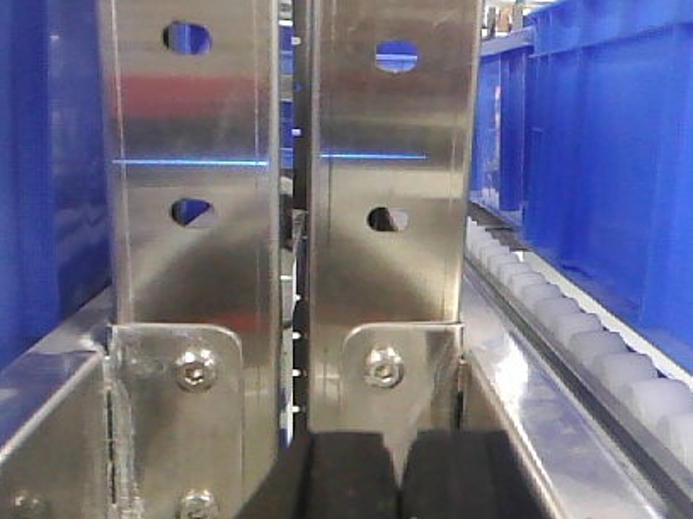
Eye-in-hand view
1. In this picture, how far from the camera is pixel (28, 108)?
The camera is 11.3in from pixel (28, 108).
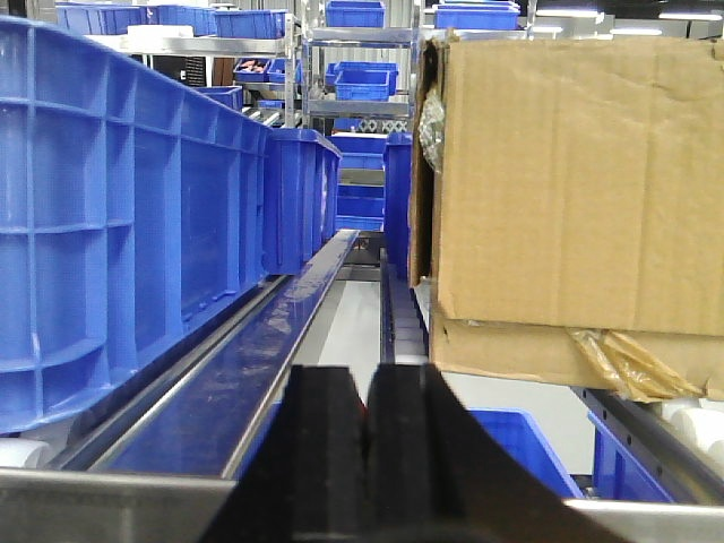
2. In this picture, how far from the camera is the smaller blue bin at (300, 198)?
The camera is 25.4in from the smaller blue bin at (300, 198).
